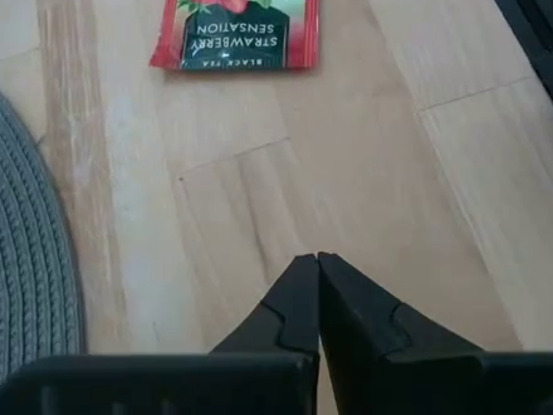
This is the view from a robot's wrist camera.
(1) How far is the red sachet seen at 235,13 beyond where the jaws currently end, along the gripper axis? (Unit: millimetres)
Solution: 85mm
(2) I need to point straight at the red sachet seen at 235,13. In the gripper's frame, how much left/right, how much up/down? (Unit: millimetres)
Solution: Left 27mm / up 68mm
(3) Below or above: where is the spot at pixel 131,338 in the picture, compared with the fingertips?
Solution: Below
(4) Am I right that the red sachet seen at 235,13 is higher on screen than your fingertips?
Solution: Yes
